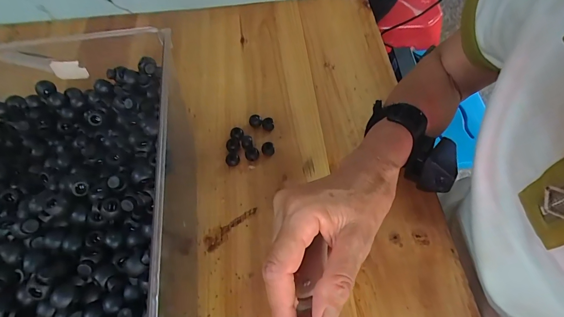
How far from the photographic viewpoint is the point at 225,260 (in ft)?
1.019

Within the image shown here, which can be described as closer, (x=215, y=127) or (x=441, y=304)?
(x=441, y=304)

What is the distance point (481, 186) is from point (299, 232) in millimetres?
182

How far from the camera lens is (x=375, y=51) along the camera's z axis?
0.445 meters

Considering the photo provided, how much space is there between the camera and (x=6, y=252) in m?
0.208

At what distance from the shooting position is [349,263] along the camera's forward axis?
0.195 meters

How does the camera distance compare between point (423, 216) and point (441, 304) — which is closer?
point (441, 304)

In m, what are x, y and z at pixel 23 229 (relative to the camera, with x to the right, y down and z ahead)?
(-0.171, 0.047, 0.207)

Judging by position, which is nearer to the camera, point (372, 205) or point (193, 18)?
point (372, 205)

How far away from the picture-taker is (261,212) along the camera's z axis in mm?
335

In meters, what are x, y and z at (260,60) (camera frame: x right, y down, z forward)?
(-0.032, -0.143, 0.457)

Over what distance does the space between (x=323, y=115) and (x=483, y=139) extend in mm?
182

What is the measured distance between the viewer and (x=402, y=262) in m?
0.301

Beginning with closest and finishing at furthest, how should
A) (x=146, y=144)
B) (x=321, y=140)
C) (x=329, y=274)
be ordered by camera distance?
(x=329, y=274)
(x=146, y=144)
(x=321, y=140)

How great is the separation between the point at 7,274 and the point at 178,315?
0.136 m

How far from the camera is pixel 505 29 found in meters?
0.255

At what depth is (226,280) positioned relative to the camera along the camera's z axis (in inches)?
11.84

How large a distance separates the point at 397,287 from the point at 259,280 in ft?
0.424

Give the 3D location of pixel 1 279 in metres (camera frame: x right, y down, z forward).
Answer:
(-0.179, 0.077, 0.200)

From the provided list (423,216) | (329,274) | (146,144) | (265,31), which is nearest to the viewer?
(329,274)

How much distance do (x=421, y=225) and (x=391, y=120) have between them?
0.114m

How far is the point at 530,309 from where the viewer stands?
26.8 centimetres

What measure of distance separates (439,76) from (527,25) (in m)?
0.115
